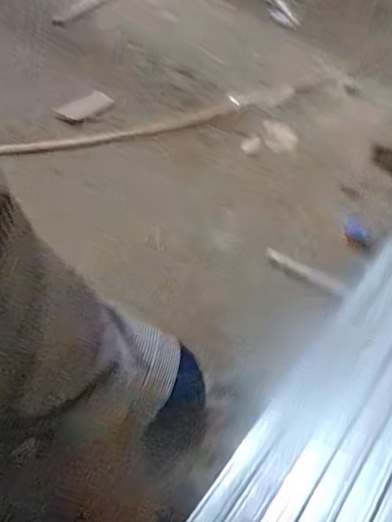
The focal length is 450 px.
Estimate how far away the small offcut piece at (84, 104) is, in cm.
130.4
